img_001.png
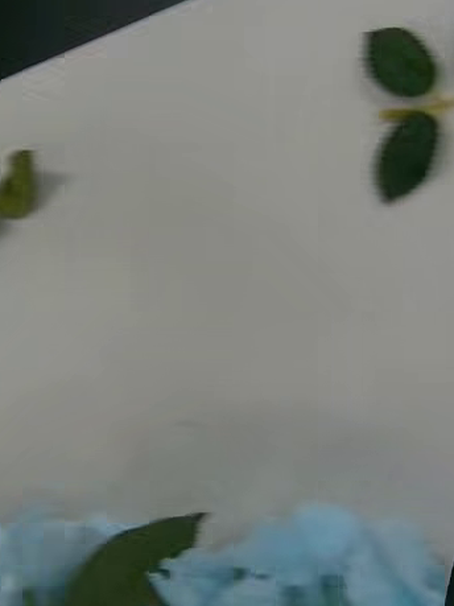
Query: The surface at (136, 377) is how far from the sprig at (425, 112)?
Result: 21.5cm
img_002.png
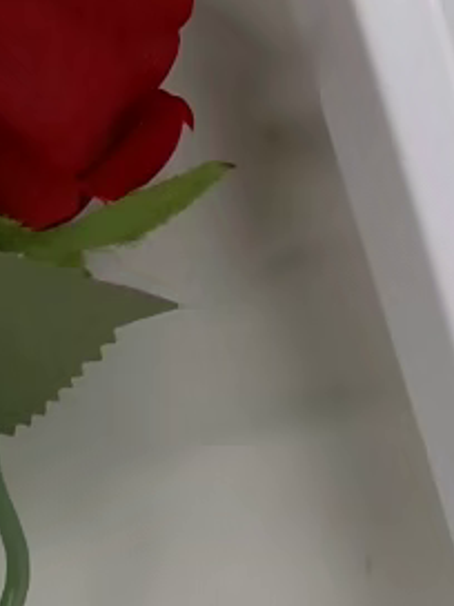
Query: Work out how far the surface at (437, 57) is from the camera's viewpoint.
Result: 15.2cm
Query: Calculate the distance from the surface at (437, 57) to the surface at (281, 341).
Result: 5.6cm
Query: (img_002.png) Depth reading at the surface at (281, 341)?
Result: 17.5cm
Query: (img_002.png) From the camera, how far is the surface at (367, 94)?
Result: 15.4cm
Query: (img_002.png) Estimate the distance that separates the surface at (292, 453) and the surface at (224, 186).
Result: 5.4cm
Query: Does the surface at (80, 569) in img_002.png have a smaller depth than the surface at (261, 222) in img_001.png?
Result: Yes
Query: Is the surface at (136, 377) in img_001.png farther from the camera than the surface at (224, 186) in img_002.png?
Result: Yes
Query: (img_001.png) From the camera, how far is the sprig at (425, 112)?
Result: 25.7cm
